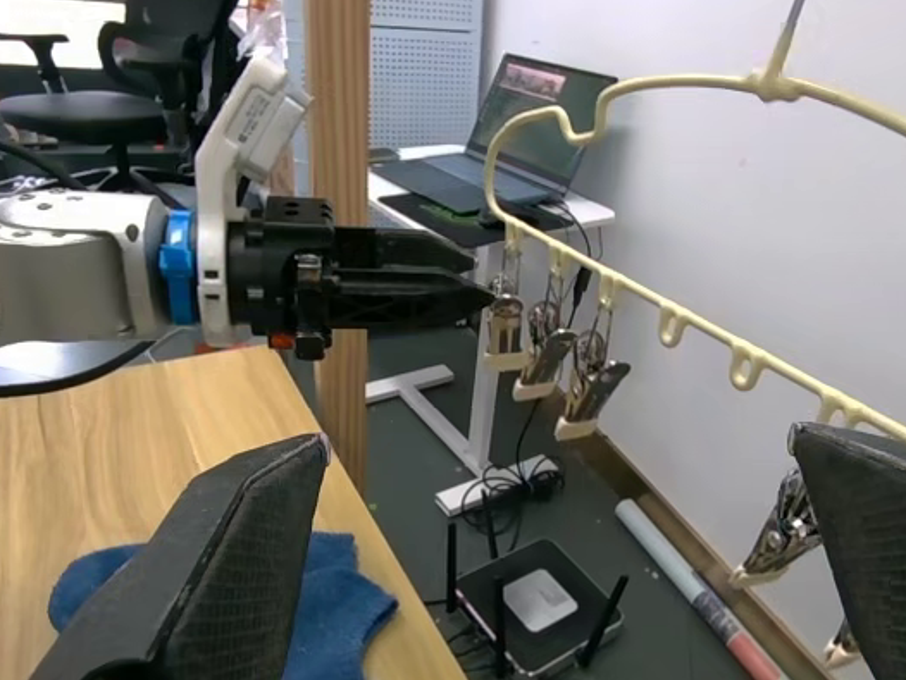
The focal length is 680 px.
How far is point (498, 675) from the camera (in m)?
1.03
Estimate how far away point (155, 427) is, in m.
0.57
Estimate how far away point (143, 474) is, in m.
0.52
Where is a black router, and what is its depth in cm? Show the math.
Position in the image: (539, 603)
Endpoints: (446, 598), (621, 628)
Span in the image = sqrt((621 - 446)^2 + (628 - 598)^2) = 178 px
Actual span: about 29.2 cm
Distance from the camera = focal length * actual span / span in the image = 680 * 29.2 / 178 = 111.6 cm
